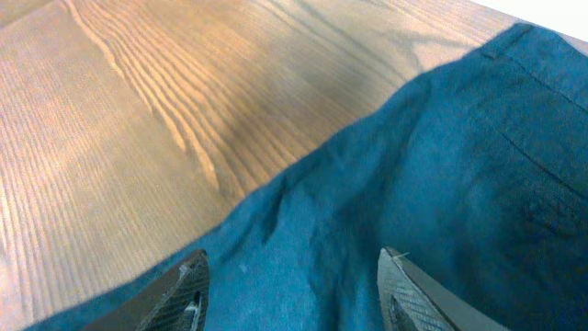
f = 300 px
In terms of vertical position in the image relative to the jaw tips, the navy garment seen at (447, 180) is further up.
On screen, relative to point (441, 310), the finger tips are higher.
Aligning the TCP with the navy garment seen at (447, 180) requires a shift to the right.
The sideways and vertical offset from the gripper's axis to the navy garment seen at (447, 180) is 4.8 inches right and 1.5 inches down.
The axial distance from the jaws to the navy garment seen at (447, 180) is 5.3 inches.
